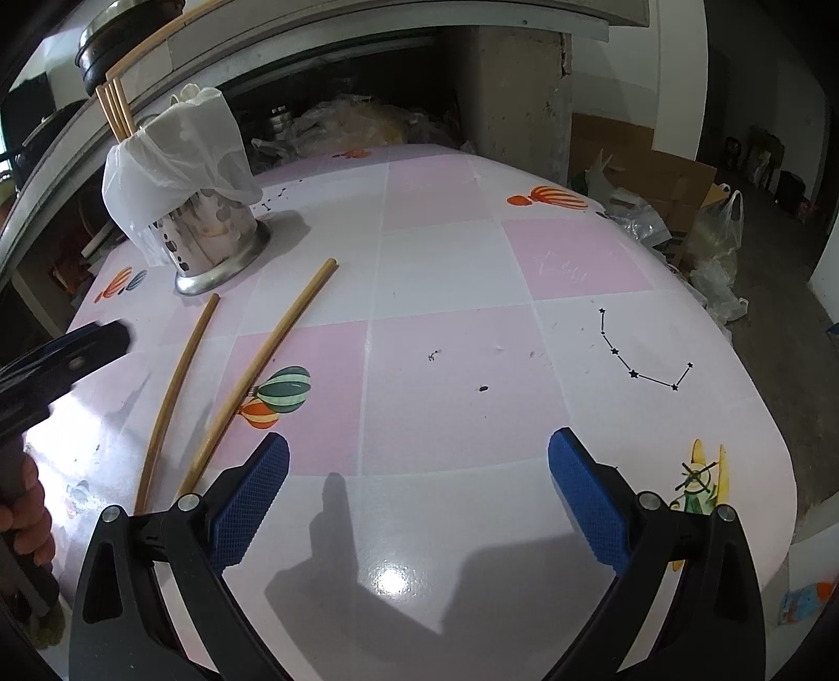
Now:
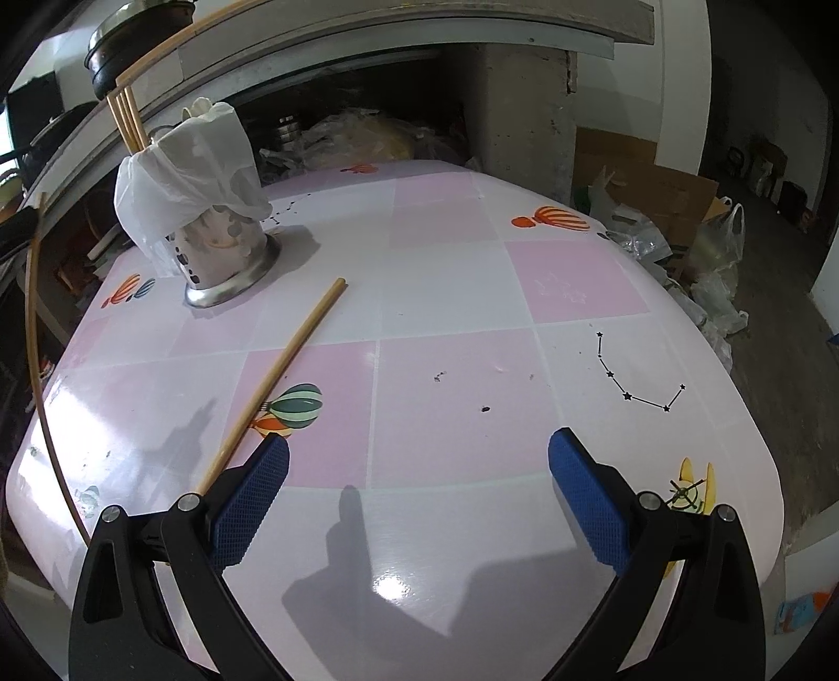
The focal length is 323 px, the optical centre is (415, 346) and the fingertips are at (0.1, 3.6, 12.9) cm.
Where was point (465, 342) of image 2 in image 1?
[461, 320]
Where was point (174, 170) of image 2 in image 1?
[161, 155]
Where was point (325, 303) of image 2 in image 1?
[315, 284]
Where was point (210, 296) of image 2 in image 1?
[199, 284]
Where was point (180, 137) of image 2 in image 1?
[167, 122]
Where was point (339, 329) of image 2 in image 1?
[329, 310]
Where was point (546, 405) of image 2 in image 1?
[547, 383]
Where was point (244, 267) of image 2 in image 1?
[234, 252]
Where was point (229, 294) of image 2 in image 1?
[219, 280]
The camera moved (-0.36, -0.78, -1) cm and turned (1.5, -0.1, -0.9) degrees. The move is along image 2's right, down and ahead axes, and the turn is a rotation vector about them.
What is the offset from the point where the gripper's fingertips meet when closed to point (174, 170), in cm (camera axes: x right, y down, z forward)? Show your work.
Same point in image 1: (161, 155)
Lens distortion: too large to triangulate
Depth by eye ≈ 16.5 cm
Right of the camera ≈ -18.2 cm
Down from the camera ≈ -13.3 cm
From the fingertips = (right, down, depth) - fingertips = (-18.2, -13.3, 16.5) - (0.1, 3.6, 12.9) = (-18.3, -16.9, 3.6) cm
Between the fingers? no
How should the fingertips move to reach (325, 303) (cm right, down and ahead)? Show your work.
Same point in image 1: (315, 284)
Lens distortion: too large to triangulate
Depth by eye ≈ 23.0 cm
Right of the camera ≈ -6.7 cm
Down from the camera ≈ -3.2 cm
From the fingertips = (right, down, depth) - fingertips = (-6.7, -3.2, 23.0) - (0.1, 3.6, 12.9) = (-6.8, -6.8, 10.1) cm
Between the fingers? no
